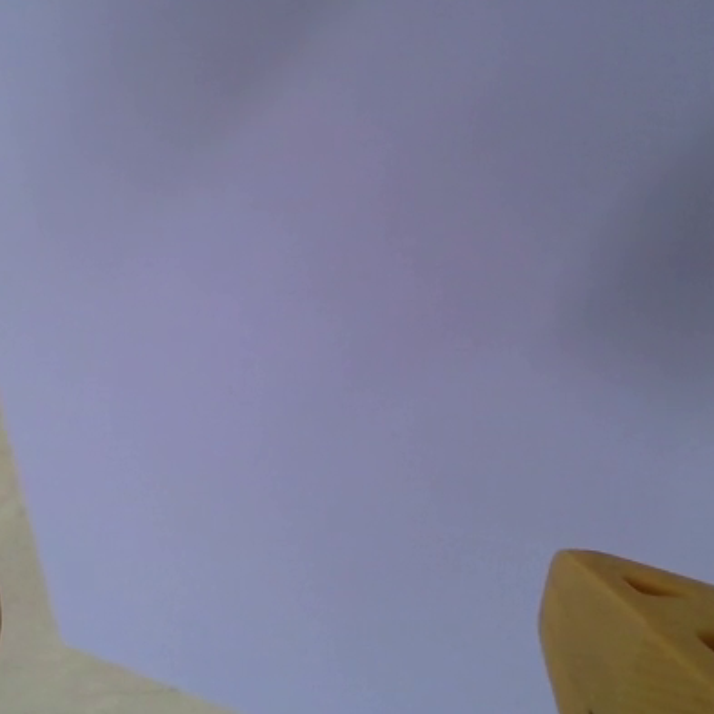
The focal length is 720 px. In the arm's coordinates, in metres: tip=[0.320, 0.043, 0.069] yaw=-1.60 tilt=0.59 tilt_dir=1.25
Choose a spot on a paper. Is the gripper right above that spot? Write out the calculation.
Paper: at (387, 220)
Where the gripper would land: (431, 421)
Offset right in the picture ≈ -0.011 m
Offset up in the picture ≈ 0.039 m
Picture right, in the arm's axes = (cos(yaw), sin(yaw)) = (cos(-1.60), sin(-1.60)) = (-0.029, -1.000)
Picture up, in the arm's axes = (-sin(yaw), cos(yaw)) = (1.000, -0.029)
Move = offset right × picture right + offset up × picture up = -0.011 × (-0.029, -1.000) + 0.039 × (1.000, -0.029) = (0.039, 0.010) m
Goal = tip + move = (0.320, 0.043) + (0.039, 0.010) = (0.359, 0.053) m
Length of the move = √(0.039² + 0.010²) = 0.040 m
Lined up (within 0.02 m)? 0.040 ≥ 0.02, so no
